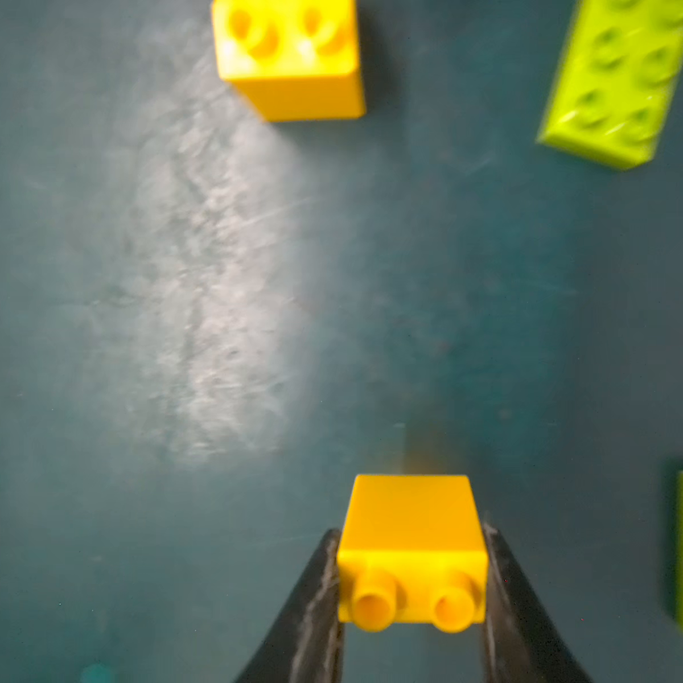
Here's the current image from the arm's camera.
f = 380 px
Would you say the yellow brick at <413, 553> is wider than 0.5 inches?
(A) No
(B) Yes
(B) Yes
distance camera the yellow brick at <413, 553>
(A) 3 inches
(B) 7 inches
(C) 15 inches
(A) 3 inches
